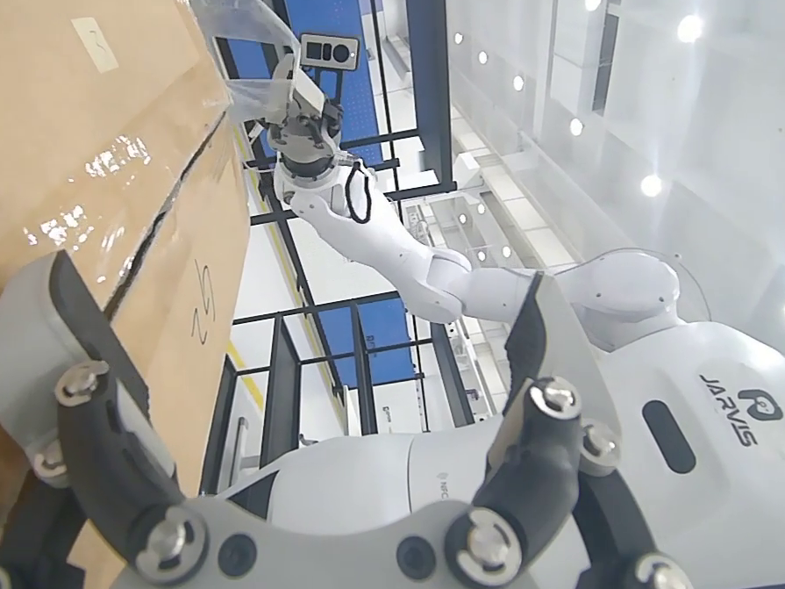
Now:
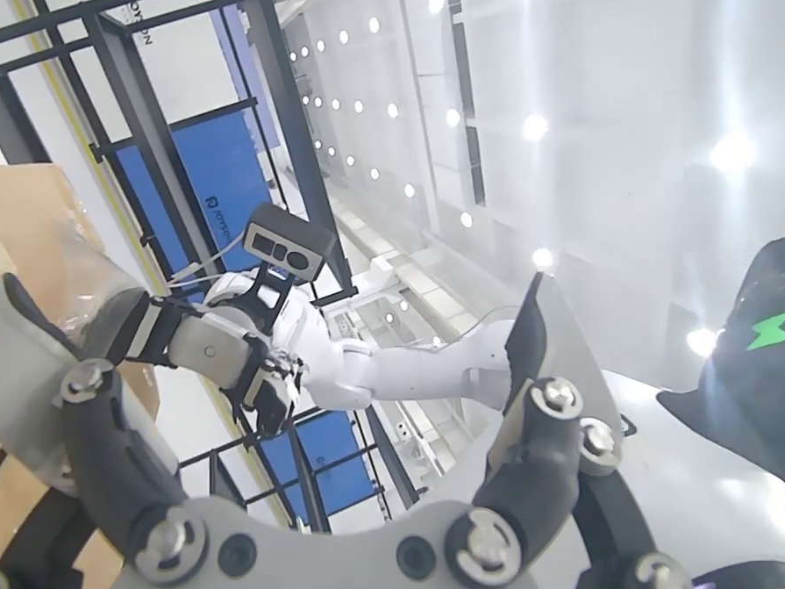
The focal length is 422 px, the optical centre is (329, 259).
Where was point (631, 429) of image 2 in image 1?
[775, 415]
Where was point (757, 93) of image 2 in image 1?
out of view
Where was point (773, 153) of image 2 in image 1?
out of view
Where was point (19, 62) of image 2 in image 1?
out of view
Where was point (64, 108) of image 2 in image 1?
out of view
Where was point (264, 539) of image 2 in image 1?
on the gripper
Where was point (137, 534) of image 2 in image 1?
on the gripper
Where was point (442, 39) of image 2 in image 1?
out of view
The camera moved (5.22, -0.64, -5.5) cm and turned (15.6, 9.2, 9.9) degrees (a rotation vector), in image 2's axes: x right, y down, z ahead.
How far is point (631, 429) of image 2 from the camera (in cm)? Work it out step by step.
Same point in image 1: (775, 415)
Lens distortion: too large to triangulate
Estimated depth: about 40.6 cm
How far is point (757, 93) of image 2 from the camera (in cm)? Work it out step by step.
Same point in image 1: out of view, so can't triangulate
Estimated depth: about 337.3 cm
